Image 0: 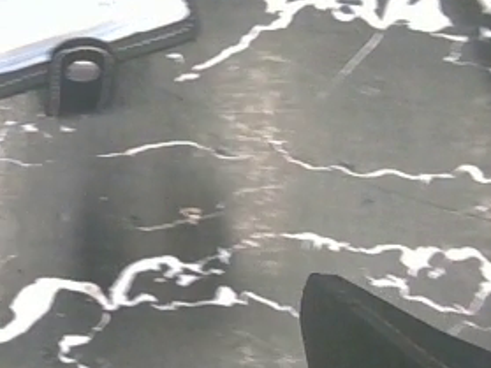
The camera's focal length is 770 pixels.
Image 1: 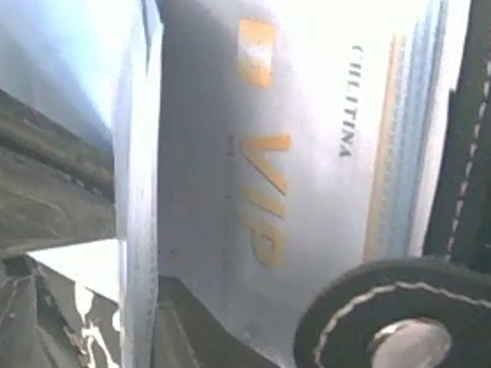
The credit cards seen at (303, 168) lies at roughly 5.5 inches from the camera.
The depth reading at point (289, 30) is 5.3 inches.
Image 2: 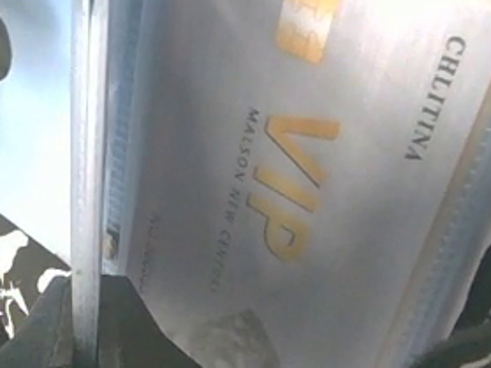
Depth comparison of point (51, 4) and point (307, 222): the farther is point (51, 4).
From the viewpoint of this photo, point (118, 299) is 4.8 inches away.
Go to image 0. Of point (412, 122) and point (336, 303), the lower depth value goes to point (336, 303).
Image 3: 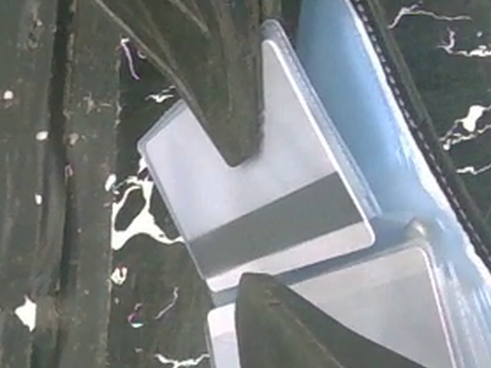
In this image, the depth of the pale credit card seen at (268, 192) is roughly 8.1 inches.
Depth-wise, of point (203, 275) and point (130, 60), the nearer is point (203, 275).
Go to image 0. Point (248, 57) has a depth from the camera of 10.9 inches.
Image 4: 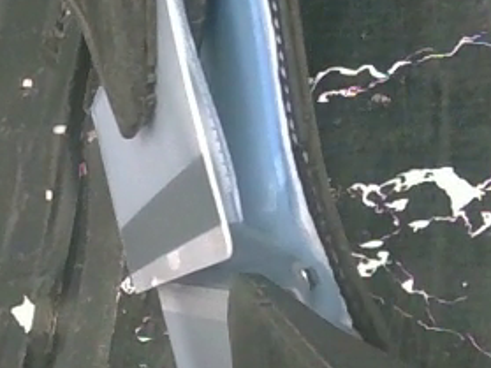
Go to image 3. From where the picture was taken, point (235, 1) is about 6.9 inches away.
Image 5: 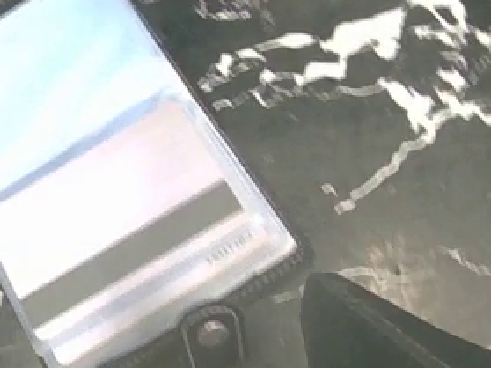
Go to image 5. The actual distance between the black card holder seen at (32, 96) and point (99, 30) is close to 1.4 inches.
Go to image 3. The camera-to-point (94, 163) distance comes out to 11.8 inches.
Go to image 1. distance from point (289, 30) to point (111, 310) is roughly 4.4 inches
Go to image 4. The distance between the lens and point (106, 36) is 6.1 inches.
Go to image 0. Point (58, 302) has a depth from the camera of 10.7 inches.
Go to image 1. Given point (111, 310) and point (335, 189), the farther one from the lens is point (111, 310).
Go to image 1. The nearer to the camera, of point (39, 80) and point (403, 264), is point (403, 264).
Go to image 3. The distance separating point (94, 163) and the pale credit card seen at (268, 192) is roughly 4.5 inches.
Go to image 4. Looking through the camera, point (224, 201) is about 5.3 inches away.
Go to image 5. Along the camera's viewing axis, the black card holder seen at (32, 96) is 11.4 inches out.
